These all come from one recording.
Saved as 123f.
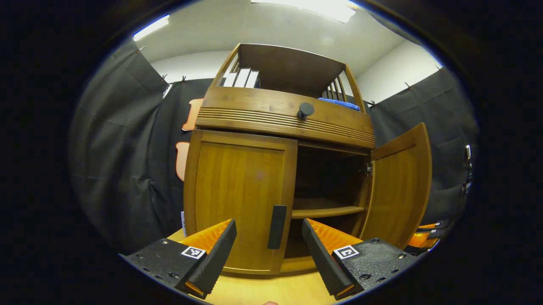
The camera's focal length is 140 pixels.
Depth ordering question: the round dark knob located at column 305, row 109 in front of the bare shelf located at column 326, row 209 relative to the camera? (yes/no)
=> yes
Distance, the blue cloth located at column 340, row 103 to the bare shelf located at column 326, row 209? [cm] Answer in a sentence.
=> Going straight from the blue cloth located at column 340, row 103 to the bare shelf located at column 326, row 209 covers 42.5 cm.
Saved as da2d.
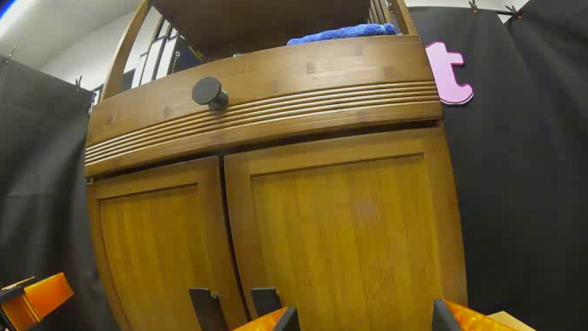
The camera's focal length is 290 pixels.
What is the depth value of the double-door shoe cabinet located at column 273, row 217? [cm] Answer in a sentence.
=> The camera is separated from the double-door shoe cabinet located at column 273, row 217 by 31.5 cm.
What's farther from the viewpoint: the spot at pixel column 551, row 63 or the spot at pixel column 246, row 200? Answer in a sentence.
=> Between the spot at pixel column 551, row 63 and the spot at pixel column 246, row 200, the object deeper in the scene is the spot at pixel column 551, row 63.
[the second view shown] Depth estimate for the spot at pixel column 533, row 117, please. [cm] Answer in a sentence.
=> Along the camera's viewing axis, the spot at pixel column 533, row 117 is 81.3 cm out.
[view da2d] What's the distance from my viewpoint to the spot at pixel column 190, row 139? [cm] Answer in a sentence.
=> From the look of it, the spot at pixel column 190, row 139 is 34.5 cm from the camera.
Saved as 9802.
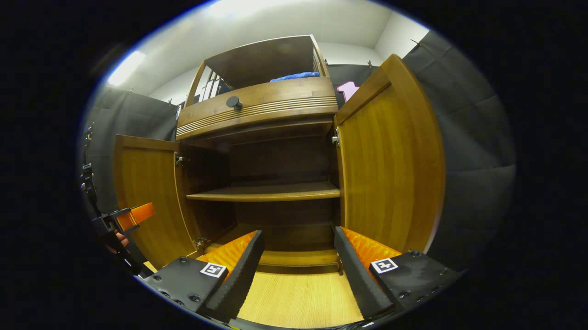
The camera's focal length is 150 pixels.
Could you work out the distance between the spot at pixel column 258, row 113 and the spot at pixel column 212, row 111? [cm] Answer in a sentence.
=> The direct distance between the spot at pixel column 258, row 113 and the spot at pixel column 212, row 111 works out to 18.1 cm.
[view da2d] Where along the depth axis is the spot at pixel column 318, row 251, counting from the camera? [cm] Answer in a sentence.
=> From where the picture was taken, the spot at pixel column 318, row 251 is about 29.9 cm away.
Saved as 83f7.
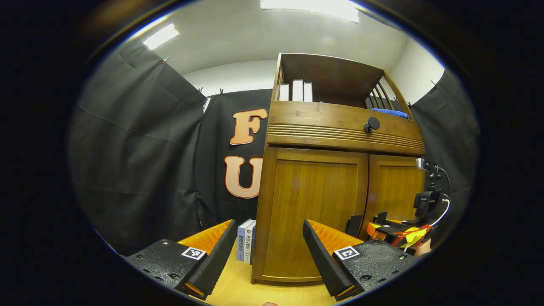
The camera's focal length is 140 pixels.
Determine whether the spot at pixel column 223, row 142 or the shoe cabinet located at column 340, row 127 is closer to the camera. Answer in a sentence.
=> Looking at the spot at pixel column 223, row 142 and the shoe cabinet located at column 340, row 127, the camera sits closer to the shoe cabinet located at column 340, row 127.
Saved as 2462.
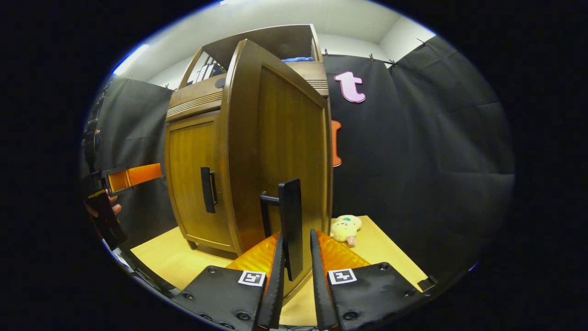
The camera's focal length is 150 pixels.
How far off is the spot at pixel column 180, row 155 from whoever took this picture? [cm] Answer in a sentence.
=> From where the picture was taken, the spot at pixel column 180, row 155 is about 39.1 cm away.
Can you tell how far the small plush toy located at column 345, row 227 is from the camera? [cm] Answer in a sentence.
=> The distance from the camera to the small plush toy located at column 345, row 227 is 61.3 cm.
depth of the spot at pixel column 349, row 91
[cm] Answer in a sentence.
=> The camera is separated from the spot at pixel column 349, row 91 by 86.6 cm.
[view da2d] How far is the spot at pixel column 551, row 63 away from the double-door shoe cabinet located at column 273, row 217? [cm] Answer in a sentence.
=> The actual distance between the spot at pixel column 551, row 63 and the double-door shoe cabinet located at column 273, row 217 is close to 120.3 cm.
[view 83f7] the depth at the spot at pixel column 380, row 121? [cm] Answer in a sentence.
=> The range from the camera to the spot at pixel column 380, row 121 is 30.5 cm.
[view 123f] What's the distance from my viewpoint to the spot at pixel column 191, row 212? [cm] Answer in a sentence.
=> Measured from the camera, the spot at pixel column 191, row 212 is 28.6 cm away.
